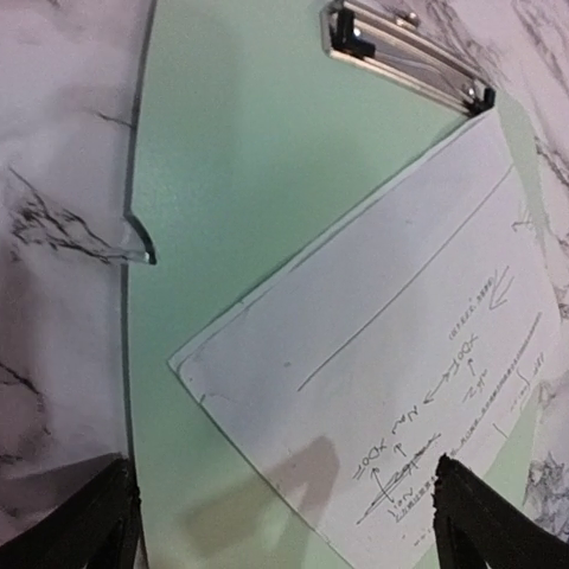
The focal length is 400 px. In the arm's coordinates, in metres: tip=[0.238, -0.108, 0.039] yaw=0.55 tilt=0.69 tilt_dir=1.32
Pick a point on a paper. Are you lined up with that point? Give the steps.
Paper: pixel (389, 352)
Going straight down, the gripper lands at: (247, 457)
Offset right in the image: about 0.054 m
Offset up in the image: about 0.028 m
Image right, in the arm's axes = (cos(yaw), sin(yaw)) = (cos(0.55), sin(0.55)) = (0.853, 0.523)
Image up, in the arm's axes = (-sin(yaw), cos(yaw)) = (-0.523, 0.853)
Move = offset right * image right + offset up * image up = 0.054 * (0.853, 0.523) + 0.028 * (-0.523, 0.853) = (0.031, 0.052) m
New position = tip + move = (0.238, -0.108) + (0.031, 0.052) = (0.269, -0.056) m
Length of the move = sqrt(0.031^2 + 0.052^2) = 0.061 m
Lined up (within 0.02 m)? 0.061 >= 0.02, so no
